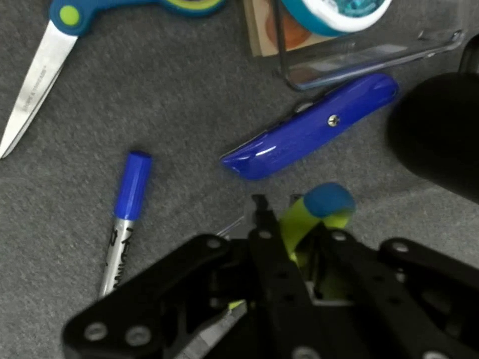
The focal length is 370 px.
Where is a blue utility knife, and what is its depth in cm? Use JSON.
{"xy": [312, 129], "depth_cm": 25.7}
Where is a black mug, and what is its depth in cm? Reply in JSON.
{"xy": [462, 134], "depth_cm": 22.4}
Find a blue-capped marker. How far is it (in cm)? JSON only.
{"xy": [133, 187], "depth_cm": 23.7}
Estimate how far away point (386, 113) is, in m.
0.284
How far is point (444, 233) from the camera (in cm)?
35.3
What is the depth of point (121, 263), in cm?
25.7
